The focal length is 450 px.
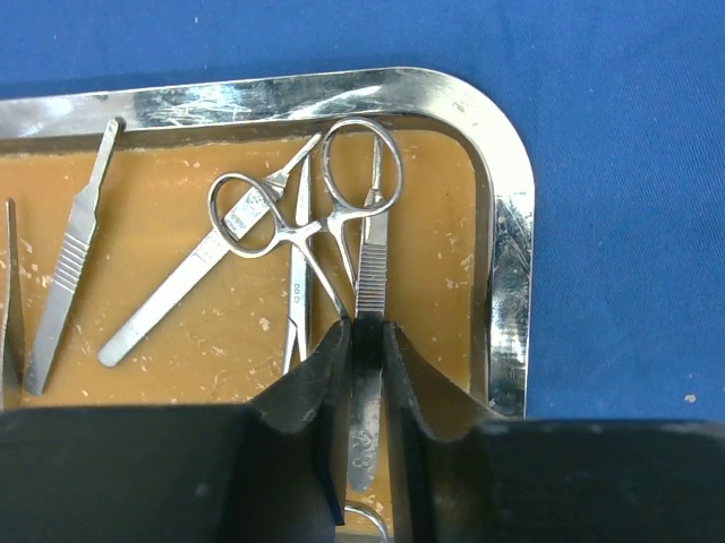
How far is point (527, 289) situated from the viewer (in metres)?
0.137

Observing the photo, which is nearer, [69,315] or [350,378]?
[350,378]

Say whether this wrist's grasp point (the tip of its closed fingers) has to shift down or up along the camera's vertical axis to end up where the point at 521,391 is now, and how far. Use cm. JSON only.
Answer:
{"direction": "down", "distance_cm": 1.9}

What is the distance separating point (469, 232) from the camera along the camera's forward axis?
0.141m

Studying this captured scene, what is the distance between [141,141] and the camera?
5.64 inches

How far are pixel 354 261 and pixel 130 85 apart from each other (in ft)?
0.302

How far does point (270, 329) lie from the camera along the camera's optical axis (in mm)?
161

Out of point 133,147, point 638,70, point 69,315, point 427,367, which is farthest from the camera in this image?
point 69,315

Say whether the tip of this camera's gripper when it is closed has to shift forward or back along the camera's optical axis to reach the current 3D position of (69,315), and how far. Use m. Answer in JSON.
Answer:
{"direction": "forward", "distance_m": 0.021}

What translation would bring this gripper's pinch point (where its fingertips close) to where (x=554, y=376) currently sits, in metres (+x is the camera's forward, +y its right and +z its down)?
(0.004, 0.065, 0.016)

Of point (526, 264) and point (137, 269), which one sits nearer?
point (526, 264)

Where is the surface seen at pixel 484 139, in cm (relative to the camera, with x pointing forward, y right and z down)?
(12.6, 3.2, -4.0)

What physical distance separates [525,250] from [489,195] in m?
0.020

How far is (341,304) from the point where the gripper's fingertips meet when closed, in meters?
0.013

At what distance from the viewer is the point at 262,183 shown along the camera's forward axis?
0.469 ft

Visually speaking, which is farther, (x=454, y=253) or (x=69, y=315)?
(x=69, y=315)

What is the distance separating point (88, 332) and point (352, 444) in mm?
113

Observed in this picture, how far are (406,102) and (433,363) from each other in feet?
0.282

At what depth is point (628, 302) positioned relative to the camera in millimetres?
142

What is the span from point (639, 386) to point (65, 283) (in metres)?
0.209

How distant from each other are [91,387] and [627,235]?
206 millimetres

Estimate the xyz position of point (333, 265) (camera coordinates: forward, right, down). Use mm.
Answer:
(150, -13, -4)

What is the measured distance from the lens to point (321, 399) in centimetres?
8.2

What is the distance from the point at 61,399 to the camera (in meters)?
0.184

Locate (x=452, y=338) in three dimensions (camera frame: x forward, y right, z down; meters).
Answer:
(0.152, 0.028, 0.021)

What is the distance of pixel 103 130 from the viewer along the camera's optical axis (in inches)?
5.45

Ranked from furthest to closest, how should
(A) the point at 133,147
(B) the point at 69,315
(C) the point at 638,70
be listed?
1. (B) the point at 69,315
2. (A) the point at 133,147
3. (C) the point at 638,70
